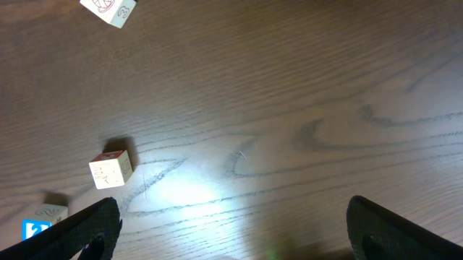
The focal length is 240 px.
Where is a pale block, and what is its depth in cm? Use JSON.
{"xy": [110, 165], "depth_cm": 23.7}
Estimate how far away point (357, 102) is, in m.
0.27
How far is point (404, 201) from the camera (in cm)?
29.9
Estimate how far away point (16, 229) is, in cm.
28.2
